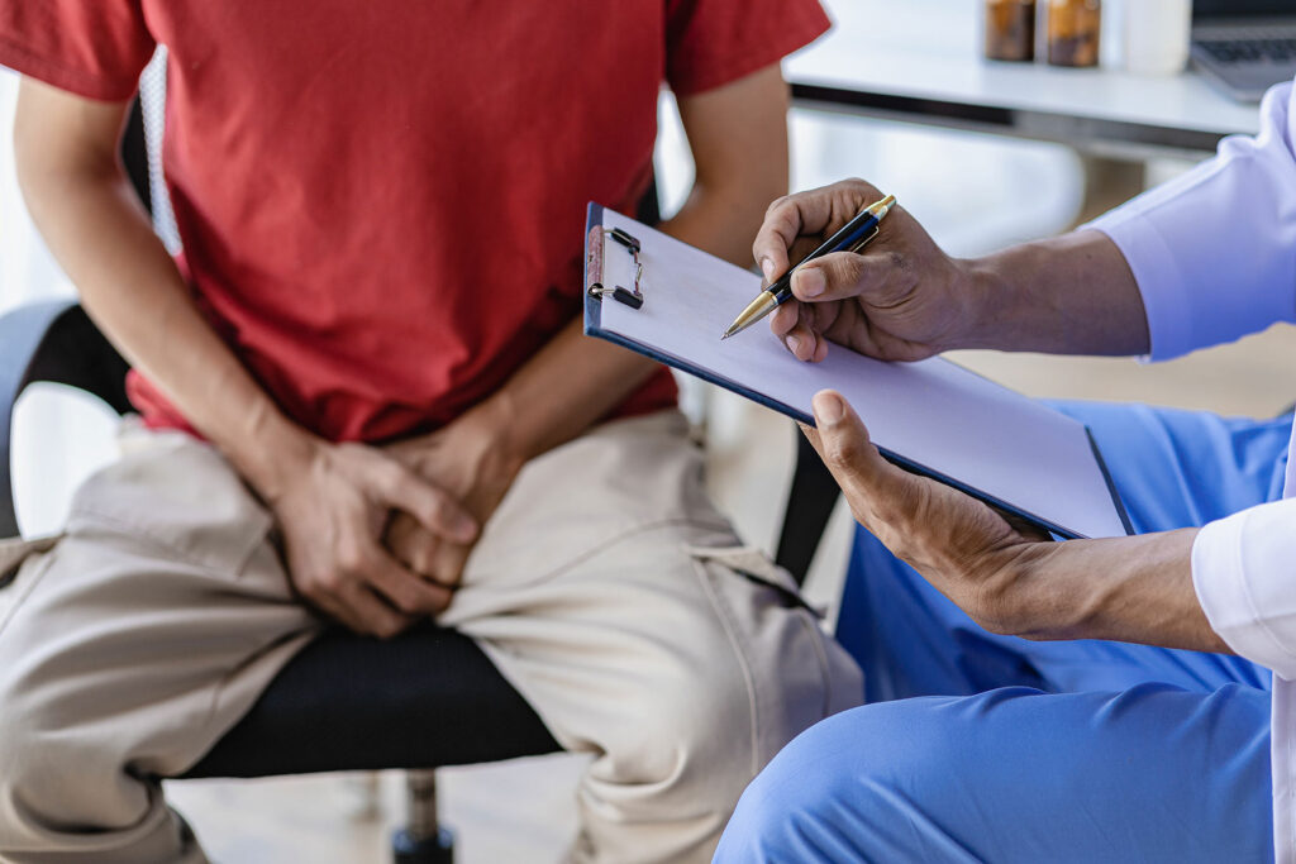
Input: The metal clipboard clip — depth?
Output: 1044 millimeters.
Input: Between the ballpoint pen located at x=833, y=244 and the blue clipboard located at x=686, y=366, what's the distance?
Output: 149 millimeters.
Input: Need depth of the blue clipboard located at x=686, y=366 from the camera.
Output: 997 millimeters.
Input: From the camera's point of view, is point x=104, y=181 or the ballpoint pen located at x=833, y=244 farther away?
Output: Point x=104, y=181.
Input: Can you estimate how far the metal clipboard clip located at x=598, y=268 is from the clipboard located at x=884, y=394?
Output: 177 millimeters.
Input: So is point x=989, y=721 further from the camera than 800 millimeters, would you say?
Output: Yep.
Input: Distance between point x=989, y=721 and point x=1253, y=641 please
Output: 142 millimeters.
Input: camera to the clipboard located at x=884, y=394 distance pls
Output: 1121 millimeters.
